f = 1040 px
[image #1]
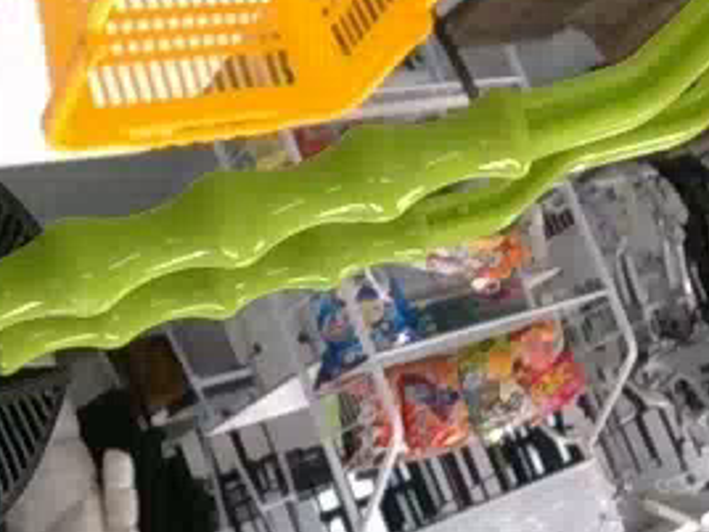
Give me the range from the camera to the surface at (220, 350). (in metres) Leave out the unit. 4.47
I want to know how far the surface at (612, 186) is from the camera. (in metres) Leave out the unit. 4.83
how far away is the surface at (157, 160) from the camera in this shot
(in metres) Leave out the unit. 3.16
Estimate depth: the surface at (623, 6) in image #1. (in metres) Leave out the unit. 2.15
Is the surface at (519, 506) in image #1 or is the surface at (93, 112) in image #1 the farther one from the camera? surface at (519, 506) in image #1
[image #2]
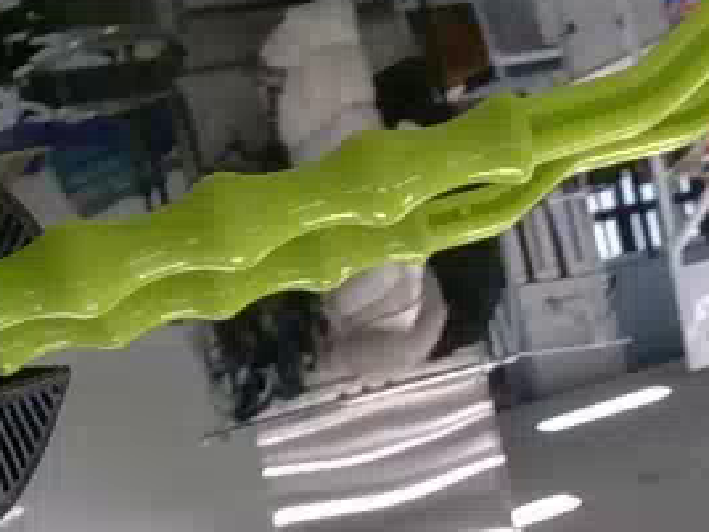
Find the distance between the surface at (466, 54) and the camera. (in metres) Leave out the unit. 4.19
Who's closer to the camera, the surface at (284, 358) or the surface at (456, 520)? surface at (284, 358)
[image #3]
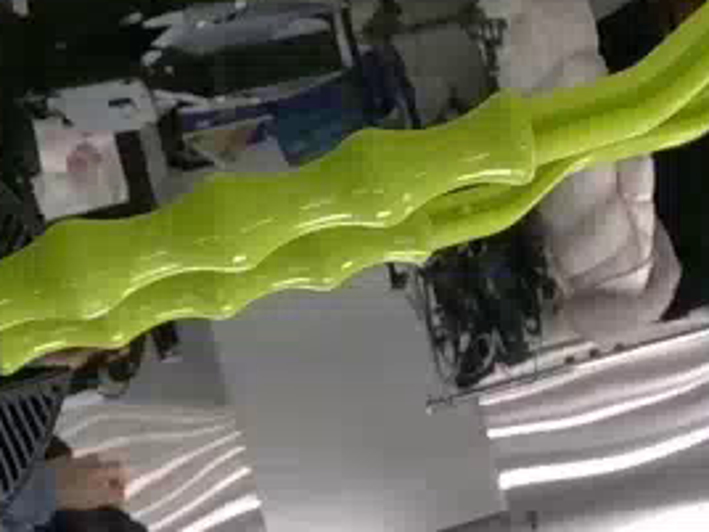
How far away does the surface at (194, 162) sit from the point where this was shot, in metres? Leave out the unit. 4.71
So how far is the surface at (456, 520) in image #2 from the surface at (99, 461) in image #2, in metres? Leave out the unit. 1.48
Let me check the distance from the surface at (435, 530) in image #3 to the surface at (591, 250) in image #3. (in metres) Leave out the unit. 1.26
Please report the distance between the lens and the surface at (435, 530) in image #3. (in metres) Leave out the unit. 3.94
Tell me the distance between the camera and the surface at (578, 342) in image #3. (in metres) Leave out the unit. 3.69
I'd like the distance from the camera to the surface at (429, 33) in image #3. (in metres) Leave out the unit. 3.44
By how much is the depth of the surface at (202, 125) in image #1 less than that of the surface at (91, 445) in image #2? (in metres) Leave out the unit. 3.11
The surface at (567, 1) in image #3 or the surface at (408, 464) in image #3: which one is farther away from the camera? surface at (408, 464) in image #3
